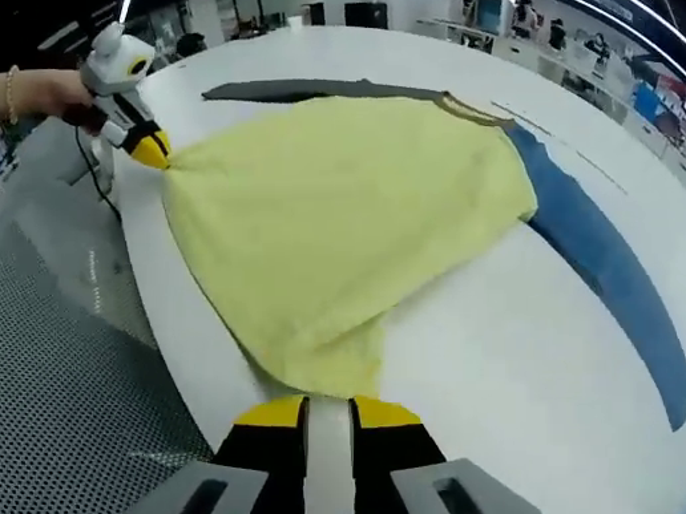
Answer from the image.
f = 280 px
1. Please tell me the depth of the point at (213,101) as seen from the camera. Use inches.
17.9
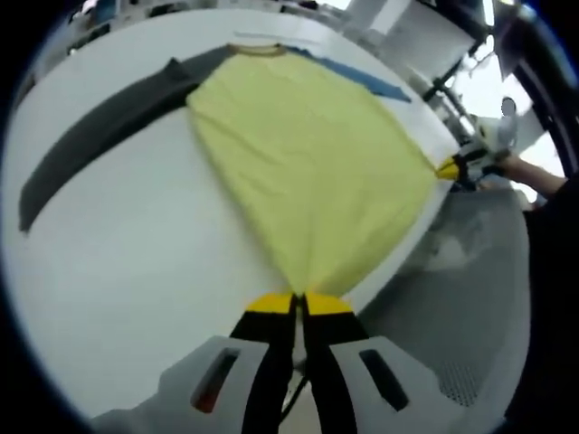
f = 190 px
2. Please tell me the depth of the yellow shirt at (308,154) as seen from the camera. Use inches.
7.5
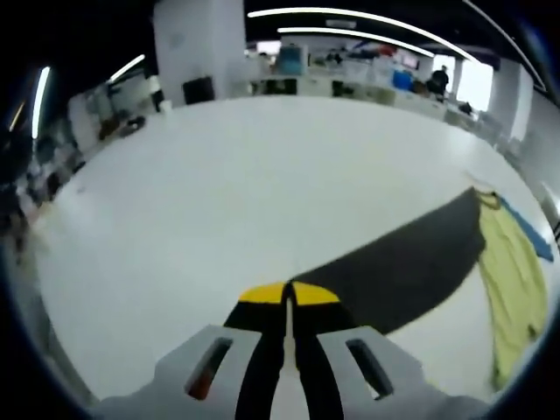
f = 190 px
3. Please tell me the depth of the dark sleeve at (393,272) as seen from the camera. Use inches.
6.1
